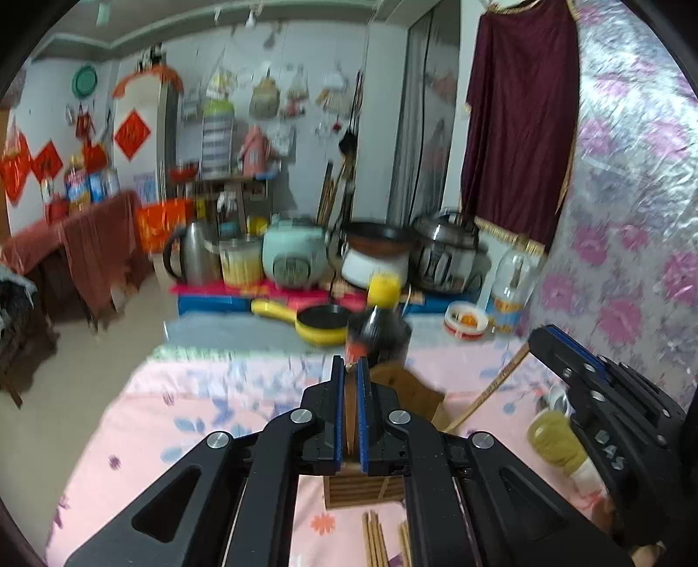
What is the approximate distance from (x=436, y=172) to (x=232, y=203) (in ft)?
5.38

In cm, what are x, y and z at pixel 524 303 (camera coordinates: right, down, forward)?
(48.7, 1.8, 63.9)

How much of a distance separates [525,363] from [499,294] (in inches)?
8.03

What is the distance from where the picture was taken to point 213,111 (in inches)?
54.30

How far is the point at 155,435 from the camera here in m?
0.31

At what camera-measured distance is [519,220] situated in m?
0.70

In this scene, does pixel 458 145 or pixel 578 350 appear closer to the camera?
pixel 578 350

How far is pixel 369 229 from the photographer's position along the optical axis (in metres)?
0.92

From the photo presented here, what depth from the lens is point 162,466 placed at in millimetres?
264

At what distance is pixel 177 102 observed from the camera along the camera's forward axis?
148.0 cm

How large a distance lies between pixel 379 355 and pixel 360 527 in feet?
0.75

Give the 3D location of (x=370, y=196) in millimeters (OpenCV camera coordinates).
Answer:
(162, -821, 2090)

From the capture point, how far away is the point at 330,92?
171.7 cm

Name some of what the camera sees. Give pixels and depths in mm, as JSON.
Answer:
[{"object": "yellow cap", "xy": [384, 291], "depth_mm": 275}, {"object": "pink floral tablecloth", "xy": [174, 414], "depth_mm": 362}, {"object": "green brush", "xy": [556, 440], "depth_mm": 291}, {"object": "wooden slatted utensil holder", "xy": [364, 490], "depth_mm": 251}, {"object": "yellow pan", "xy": [321, 322], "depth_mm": 639}]

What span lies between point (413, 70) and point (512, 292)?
2.03 metres

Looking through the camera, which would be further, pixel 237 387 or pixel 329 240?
pixel 329 240

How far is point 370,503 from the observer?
26.9 cm

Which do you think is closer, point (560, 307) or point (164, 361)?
point (164, 361)
